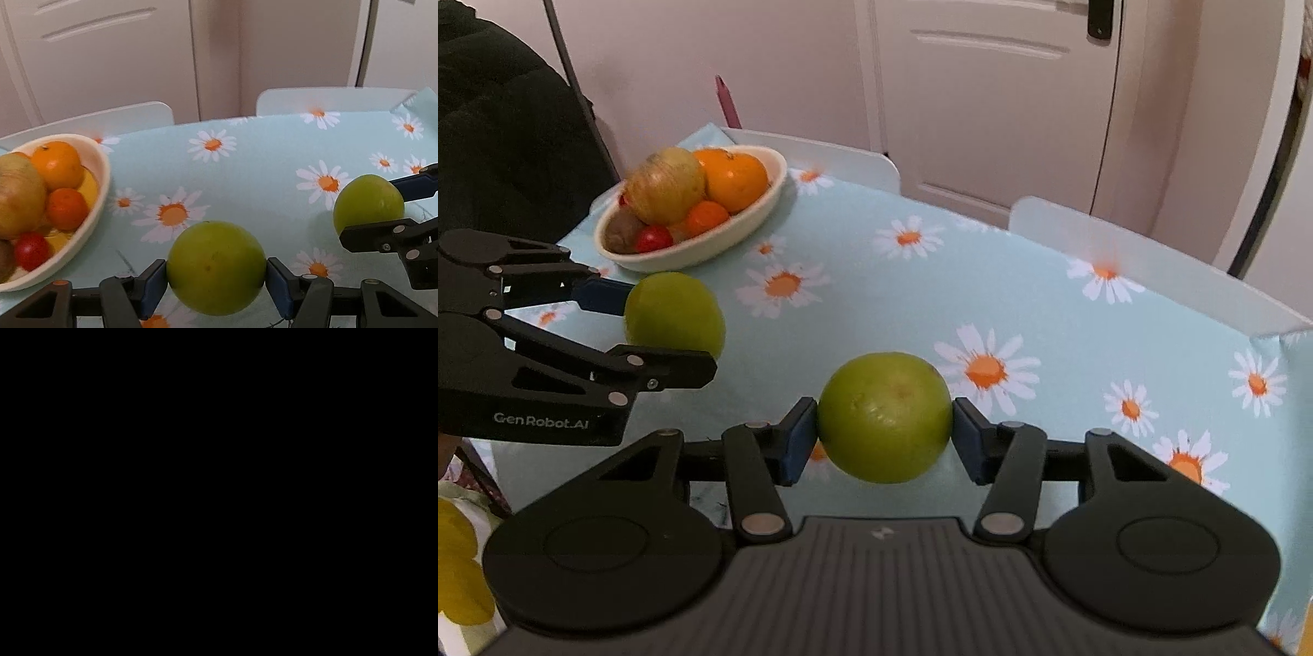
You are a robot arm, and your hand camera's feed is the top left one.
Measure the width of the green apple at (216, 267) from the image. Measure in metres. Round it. About 0.05 m
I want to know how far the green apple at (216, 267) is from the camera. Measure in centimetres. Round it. About 12 cm
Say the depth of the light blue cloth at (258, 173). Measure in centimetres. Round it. About 28 cm
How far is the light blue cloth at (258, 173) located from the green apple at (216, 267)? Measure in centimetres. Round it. About 17 cm
